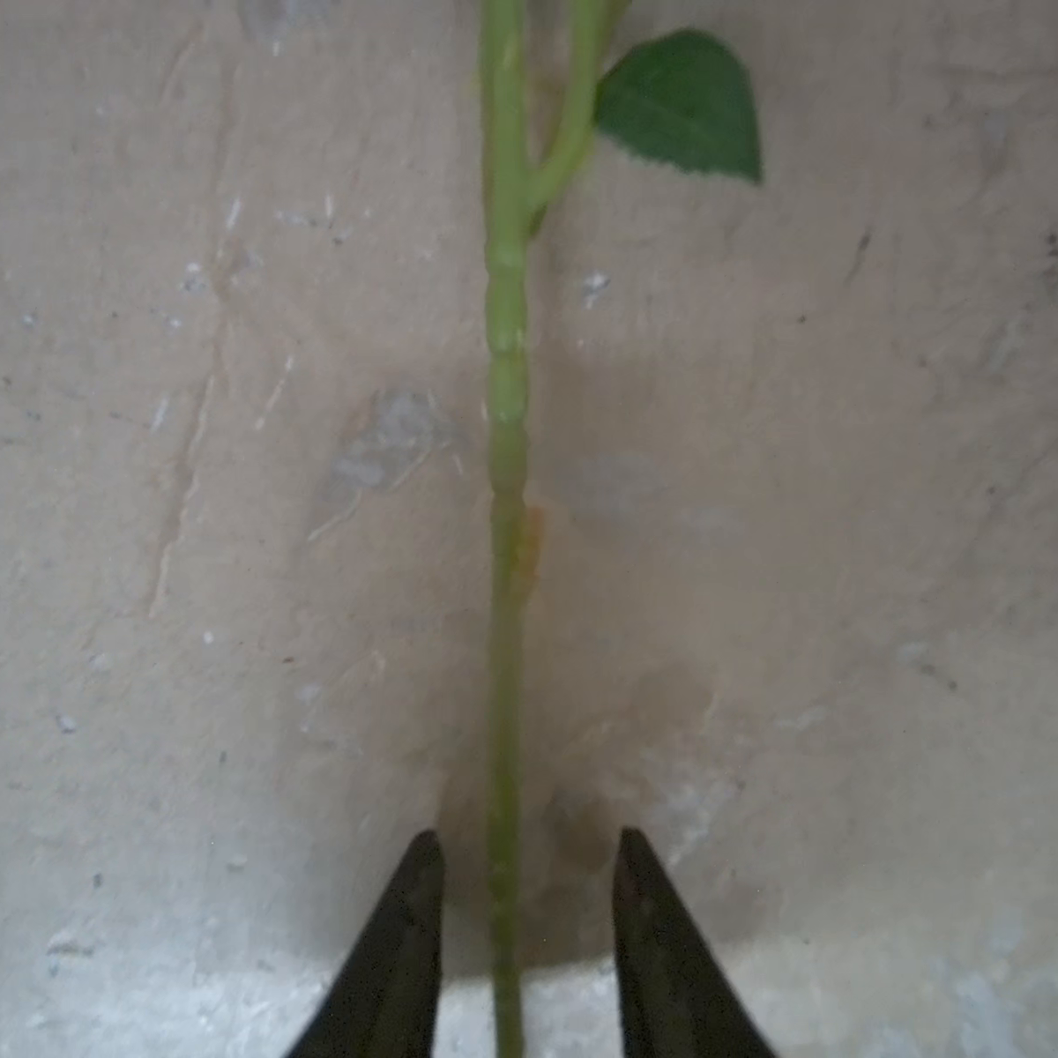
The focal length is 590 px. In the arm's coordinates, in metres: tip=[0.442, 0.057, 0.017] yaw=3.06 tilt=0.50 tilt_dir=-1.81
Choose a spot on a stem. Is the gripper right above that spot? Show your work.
Stem: pixel (505, 964)
Where the gripper would land: (524, 852)
Offset right in the picture ≈ -0.003 m
Offset up in the picture ≈ -0.018 m
Picture right, in the arm's axes = (cos(yaw), sin(yaw)) = (cos(3.06), sin(3.06)) = (-0.997, 0.082)
Picture up, in the arm's axes = (-sin(yaw), cos(yaw)) = (-0.082, -0.997)
Move = offset right * picture right + offset up * picture up = -0.003 * (-0.997, 0.082) + (-0.018) * (-0.082, -0.997) = (0.004, 0.018) m
Goal = tip + move = (0.442, 0.057) + (0.004, 0.018) = (0.446, 0.075) m
Distance to move = sqrt(0.004^2 + 0.018^2) = 0.018 m
Lined up (within 0.02 m)? 0.018 < 0.02, so yes
